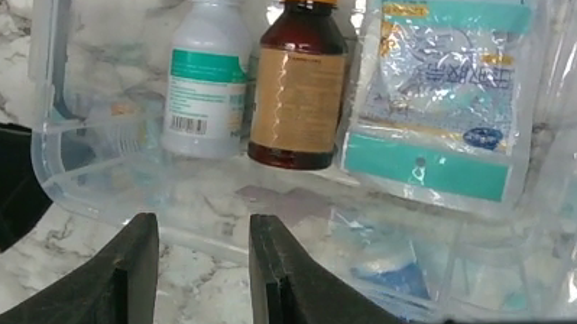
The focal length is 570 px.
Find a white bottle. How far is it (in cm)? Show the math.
Location: (213, 44)
Edges: (170, 57), (248, 66)
Span in pixels = sqrt((248 - 170)^2 + (66 - 57)^2) = 79 px
True span ≈ 4.1 cm
Distance = focal length * true span / span in pixels = 570 * 4.1 / 79 = 29.6 cm
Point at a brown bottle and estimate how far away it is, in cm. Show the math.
Location: (302, 58)
Edges: (259, 63), (344, 73)
Span in pixels = sqrt((344 - 259)^2 + (73 - 63)^2) = 86 px
True span ≈ 4.2 cm
Distance = focal length * true span / span in pixels = 570 * 4.2 / 86 = 27.8 cm
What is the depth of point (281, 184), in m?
0.335
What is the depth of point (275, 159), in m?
0.286
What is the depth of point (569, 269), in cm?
17.6
